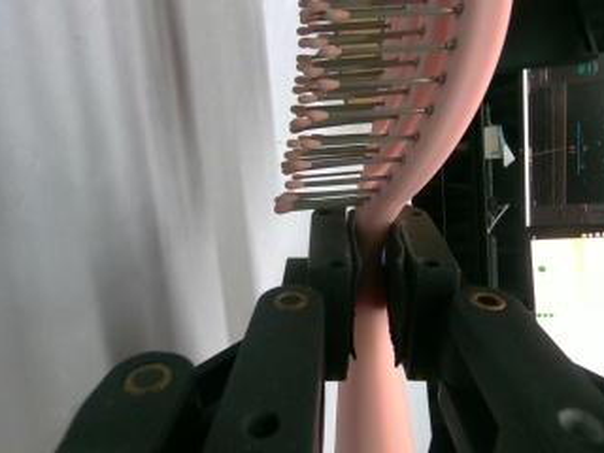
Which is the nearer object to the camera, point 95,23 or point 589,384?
point 589,384

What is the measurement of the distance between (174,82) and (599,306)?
182.5 cm

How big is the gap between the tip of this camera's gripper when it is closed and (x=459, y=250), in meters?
1.722

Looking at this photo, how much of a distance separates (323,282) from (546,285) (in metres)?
1.758

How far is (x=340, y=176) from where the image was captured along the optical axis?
9.4 centimetres

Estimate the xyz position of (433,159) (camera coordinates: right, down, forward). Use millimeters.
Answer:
(27, -14, 82)

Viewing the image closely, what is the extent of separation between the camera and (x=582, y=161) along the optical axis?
142.2 cm

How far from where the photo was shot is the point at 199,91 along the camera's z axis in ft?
0.421

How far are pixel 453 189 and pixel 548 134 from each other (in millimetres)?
400

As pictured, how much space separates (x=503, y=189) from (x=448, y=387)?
168.7cm

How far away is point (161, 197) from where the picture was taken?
0.371 ft

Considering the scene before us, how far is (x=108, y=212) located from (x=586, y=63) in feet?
5.645

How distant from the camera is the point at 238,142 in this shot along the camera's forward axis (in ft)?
0.481

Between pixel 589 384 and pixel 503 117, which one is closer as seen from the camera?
pixel 589 384

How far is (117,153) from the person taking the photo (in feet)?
0.331

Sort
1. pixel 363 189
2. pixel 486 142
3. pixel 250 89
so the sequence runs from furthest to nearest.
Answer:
pixel 486 142 → pixel 250 89 → pixel 363 189

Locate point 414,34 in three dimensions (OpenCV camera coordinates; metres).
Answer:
(0.022, -0.037, 0.078)

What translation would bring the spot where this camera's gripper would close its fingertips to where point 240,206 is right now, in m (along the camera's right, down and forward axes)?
(-0.039, -0.013, 0.035)

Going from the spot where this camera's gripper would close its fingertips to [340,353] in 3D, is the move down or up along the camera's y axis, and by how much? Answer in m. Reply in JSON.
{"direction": "down", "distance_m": 0.018}

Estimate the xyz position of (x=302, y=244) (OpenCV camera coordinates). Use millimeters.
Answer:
(1, 8, 190)

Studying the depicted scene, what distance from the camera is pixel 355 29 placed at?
3.31 inches

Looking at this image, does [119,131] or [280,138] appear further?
[280,138]

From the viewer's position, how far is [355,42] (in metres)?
0.084

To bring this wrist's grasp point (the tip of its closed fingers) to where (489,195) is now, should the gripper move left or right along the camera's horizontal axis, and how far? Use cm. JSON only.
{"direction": "right", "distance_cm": 60.4}

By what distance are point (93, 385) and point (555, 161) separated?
5.612ft

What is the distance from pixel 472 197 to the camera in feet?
3.605

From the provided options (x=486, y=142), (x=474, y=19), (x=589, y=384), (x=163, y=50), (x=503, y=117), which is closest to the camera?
(x=589, y=384)
